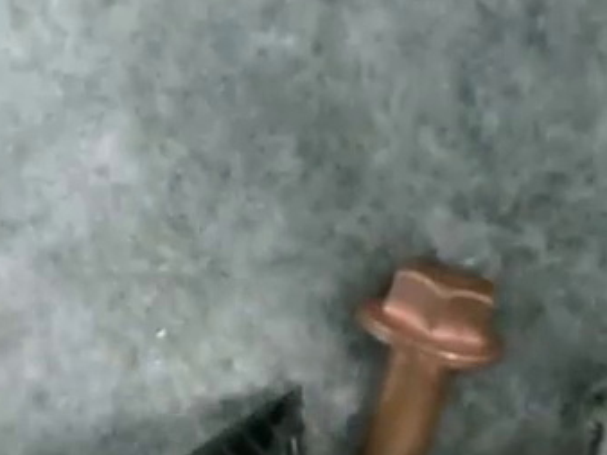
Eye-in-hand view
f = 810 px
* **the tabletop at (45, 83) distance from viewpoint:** 12 cm
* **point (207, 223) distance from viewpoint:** 12 cm
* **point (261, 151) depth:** 11 cm
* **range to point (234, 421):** 12 cm
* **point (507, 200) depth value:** 11 cm
